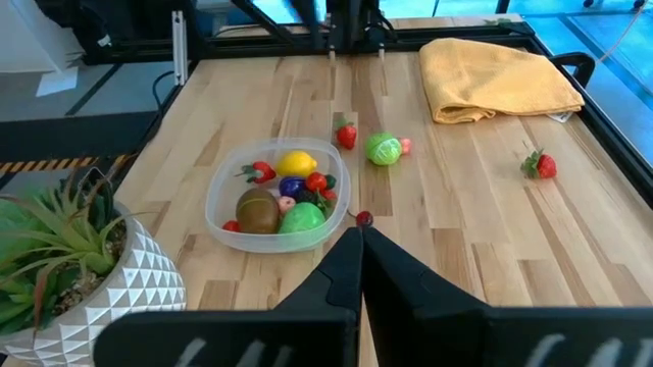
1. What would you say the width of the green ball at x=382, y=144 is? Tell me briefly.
Around 5.0 cm, I'd say.
